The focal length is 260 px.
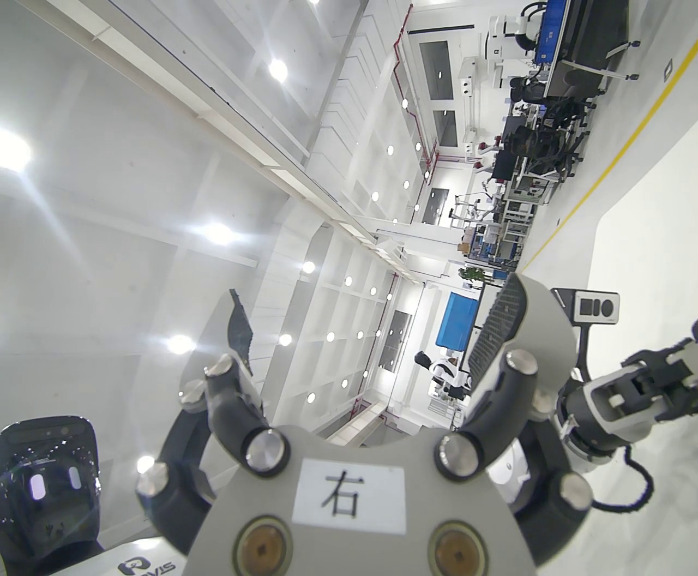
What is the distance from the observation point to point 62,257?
7.451 feet

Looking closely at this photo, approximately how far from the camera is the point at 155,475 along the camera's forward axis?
0.237ft

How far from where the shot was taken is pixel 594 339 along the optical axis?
1.635ft

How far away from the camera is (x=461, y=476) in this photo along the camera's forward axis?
2.48 inches

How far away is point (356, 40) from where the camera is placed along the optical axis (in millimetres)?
4461

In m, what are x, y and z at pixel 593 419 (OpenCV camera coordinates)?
(0.237, 0.140, 0.233)

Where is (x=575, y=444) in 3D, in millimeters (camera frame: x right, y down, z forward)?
(238, 178, 252)

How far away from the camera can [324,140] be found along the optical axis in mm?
4505

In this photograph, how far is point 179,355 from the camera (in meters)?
3.491

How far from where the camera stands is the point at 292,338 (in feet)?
16.736

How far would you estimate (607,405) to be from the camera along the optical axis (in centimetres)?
23.3

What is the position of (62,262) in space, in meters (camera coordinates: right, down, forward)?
(-2.683, -0.116, 2.268)

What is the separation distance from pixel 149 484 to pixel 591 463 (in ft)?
1.250
